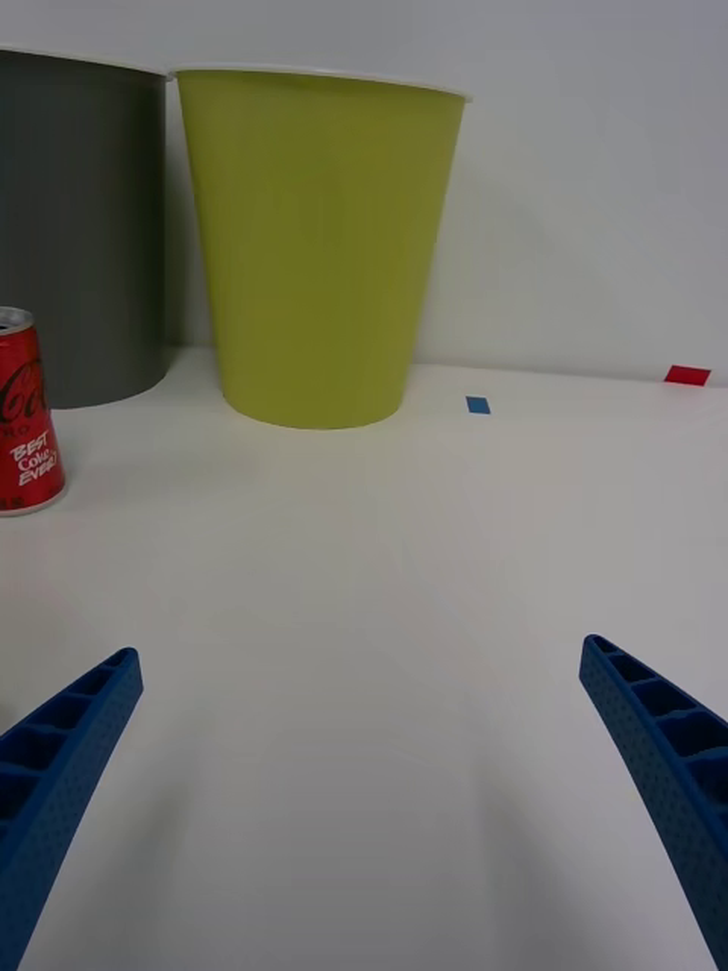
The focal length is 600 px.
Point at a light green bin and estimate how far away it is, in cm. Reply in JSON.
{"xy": [319, 231], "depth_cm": 37.9}
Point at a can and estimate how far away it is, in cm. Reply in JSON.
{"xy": [31, 466], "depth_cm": 32.4}
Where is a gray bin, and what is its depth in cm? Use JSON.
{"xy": [82, 170], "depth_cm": 38.2}
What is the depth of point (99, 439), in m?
0.422
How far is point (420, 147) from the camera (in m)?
0.370
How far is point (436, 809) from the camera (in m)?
0.206
